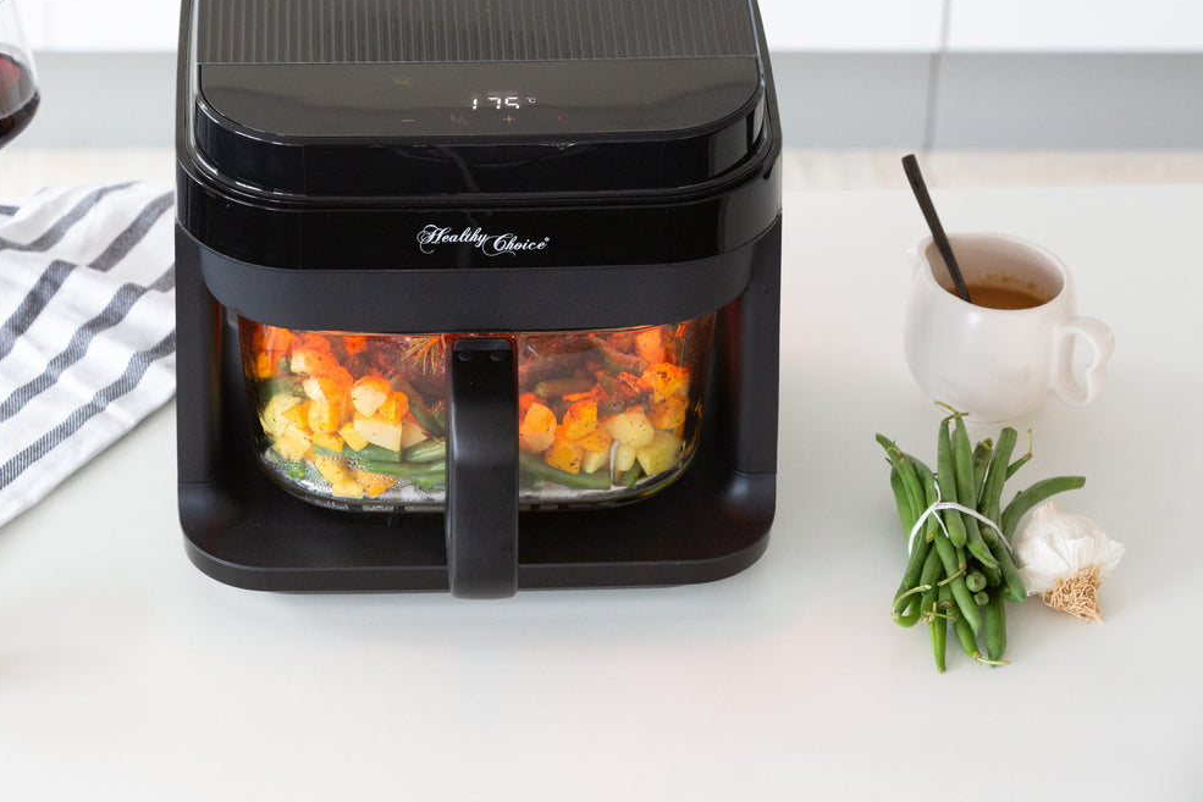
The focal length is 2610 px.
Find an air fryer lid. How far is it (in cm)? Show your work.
Location: (473, 32)
Edges: (197, 32), (755, 32)
Size in pixels = 755 - 197 = 558 px
Real size ≈ 27.3 cm
Distance = focal length * real size / size in pixels = 2610 * 27.3 / 558 = 127.7 cm
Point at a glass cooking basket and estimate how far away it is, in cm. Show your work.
Location: (403, 393)
Edges: (258, 415), (697, 407)
Size in pixels = sqrt((697 - 258)^2 + (415 - 407)^2) = 439 px
Real size ≈ 22.1 cm
Distance = focal length * real size / size in pixels = 2610 * 22.1 / 439 = 131.4 cm
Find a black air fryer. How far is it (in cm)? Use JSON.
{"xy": [475, 242], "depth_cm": 123.0}
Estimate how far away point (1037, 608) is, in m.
1.343
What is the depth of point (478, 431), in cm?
121.8
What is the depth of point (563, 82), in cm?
124.3
